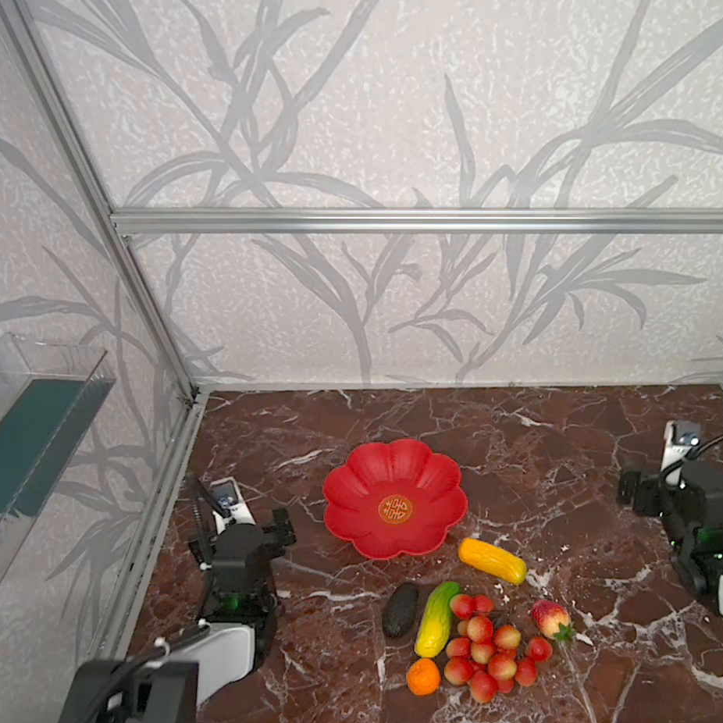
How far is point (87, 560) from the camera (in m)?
0.934
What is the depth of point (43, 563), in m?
0.846
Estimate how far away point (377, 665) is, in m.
0.868
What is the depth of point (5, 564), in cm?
61.0
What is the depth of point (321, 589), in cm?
94.9
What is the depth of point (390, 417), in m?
1.191
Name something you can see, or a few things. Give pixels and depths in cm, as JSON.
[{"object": "fake strawberry with green leaf", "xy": [553, 620], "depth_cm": 86.7}, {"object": "fake orange", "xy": [422, 677], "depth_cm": 81.6}]
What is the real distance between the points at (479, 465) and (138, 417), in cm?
66.0
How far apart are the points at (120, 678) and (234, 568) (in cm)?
19.4
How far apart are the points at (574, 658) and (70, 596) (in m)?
0.785
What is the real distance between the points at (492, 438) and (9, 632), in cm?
82.8
